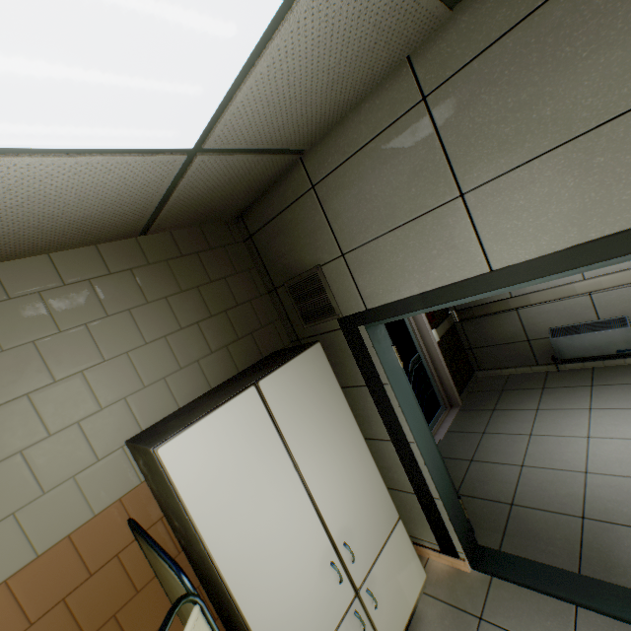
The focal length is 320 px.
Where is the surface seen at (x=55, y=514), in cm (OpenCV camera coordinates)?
(-133, 102, 162)

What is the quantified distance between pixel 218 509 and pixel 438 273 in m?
1.68

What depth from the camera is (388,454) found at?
256cm

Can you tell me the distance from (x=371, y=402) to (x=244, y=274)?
4.88 feet

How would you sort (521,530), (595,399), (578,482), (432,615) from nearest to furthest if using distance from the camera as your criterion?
(432,615)
(521,530)
(578,482)
(595,399)

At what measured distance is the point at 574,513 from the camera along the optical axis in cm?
251

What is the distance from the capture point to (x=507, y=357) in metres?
4.82

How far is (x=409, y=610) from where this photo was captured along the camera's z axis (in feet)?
7.32

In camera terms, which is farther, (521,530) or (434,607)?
(521,530)

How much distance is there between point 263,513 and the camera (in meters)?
1.70

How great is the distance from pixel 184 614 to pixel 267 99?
96.9 inches

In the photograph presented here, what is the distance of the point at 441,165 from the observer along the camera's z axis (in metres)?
1.56

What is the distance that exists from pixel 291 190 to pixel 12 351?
186cm

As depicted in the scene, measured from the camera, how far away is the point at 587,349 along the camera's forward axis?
4.02 m

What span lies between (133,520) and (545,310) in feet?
16.3

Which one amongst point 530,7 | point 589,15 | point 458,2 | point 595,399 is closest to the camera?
point 589,15

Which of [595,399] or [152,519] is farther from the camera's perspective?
[595,399]

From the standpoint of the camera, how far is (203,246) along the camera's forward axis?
8.21 feet

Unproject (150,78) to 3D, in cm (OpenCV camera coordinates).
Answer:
(-51, -74, 98)

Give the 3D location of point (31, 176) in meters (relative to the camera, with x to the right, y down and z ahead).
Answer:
(-1.05, -0.51, 1.17)

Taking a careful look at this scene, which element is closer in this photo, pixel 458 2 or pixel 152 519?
pixel 458 2

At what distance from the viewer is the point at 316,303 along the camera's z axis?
2.44 m

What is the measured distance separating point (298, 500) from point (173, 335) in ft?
4.41
